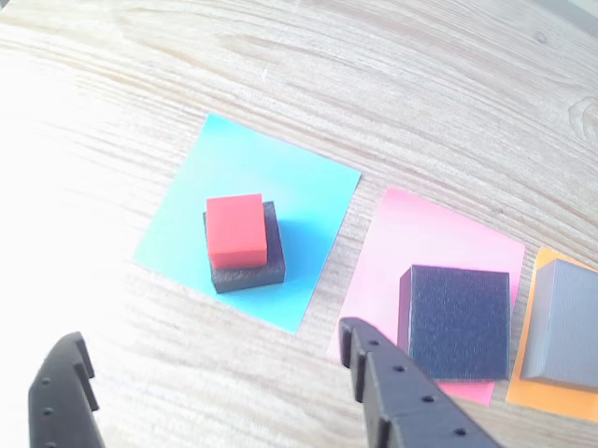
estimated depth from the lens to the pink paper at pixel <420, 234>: 291 millimetres
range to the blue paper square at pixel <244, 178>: 292 millimetres
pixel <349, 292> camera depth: 277 millimetres
